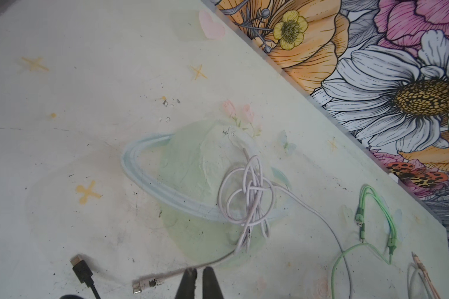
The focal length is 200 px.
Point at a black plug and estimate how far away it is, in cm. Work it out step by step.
Position in the image: (81, 268)
Edge pixels: (74, 257), (91, 285)
Apparent size = sqrt((91 - 74)**2 + (285 - 257)**2) = 33 px
True size ~ 3.0 cm
Distance = focal length * true size / apparent size = 200 * 3.0 / 33 = 18.2 cm
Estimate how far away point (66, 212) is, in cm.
19.1
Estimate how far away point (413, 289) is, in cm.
45.5
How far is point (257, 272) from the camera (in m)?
0.274
